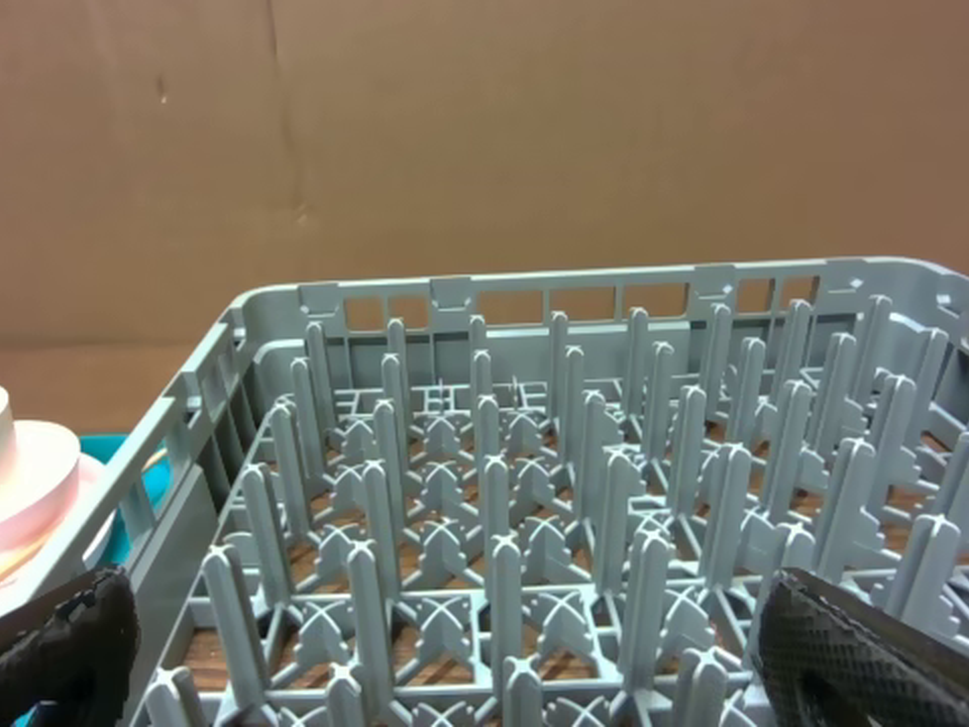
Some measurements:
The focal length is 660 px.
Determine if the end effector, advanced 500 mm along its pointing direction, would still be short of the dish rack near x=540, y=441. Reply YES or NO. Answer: NO
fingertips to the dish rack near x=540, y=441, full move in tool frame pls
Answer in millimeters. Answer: Right: 59 mm; down: 154 mm; forward: 296 mm
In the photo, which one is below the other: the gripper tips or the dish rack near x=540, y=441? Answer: The gripper tips
